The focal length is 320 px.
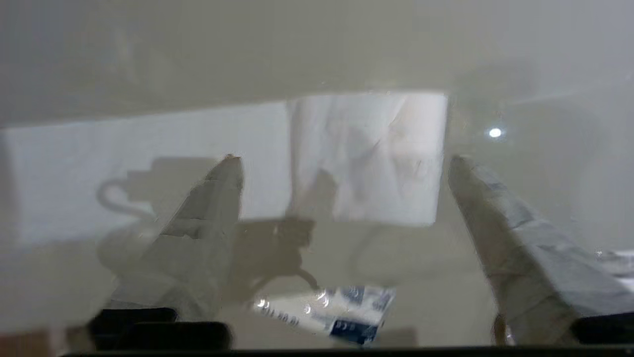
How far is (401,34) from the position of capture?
279 millimetres

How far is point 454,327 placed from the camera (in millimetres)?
521

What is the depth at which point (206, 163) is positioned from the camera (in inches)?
10.87

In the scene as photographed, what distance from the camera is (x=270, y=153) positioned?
27.7 centimetres

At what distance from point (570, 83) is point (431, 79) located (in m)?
0.131

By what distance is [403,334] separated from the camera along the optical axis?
51.2cm

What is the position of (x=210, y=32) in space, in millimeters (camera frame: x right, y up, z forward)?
(-89, 127, 270)

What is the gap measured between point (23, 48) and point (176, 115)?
0.429 feet

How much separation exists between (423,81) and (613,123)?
194mm

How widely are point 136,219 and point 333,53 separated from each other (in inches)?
8.67

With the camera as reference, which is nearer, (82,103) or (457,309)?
(82,103)

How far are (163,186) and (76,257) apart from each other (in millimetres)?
95

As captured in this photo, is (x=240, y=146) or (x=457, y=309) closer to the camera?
(x=240, y=146)

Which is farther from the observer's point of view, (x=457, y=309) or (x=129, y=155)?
(x=457, y=309)

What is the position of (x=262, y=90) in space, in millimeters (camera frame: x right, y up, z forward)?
(-45, 80, 276)

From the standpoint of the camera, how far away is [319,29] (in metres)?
0.275

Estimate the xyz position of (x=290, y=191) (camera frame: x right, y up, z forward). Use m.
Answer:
(-0.022, -0.007, 0.278)

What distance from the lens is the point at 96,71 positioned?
0.266 m

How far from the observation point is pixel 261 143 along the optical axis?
0.277 metres

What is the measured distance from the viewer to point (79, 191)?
27.0cm

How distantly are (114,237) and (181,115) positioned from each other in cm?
11.8
